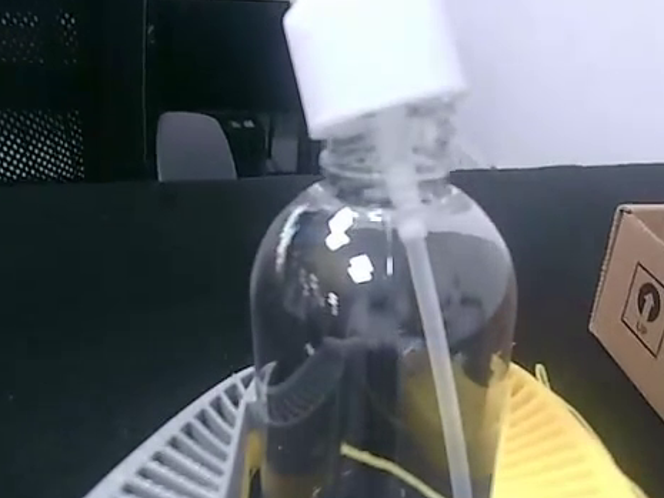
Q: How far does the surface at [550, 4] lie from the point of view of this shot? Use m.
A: It's roughly 0.916 metres from the lens.
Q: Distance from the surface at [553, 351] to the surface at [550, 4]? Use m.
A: My estimate is 0.794 metres.
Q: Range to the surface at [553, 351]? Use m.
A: Somewhere near 0.259 metres.
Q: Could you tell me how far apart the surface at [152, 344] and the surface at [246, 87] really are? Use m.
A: Looks like 1.305 metres.
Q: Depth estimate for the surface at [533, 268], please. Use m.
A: Its depth is about 0.318 metres.
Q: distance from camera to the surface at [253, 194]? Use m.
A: Its depth is about 0.390 metres.
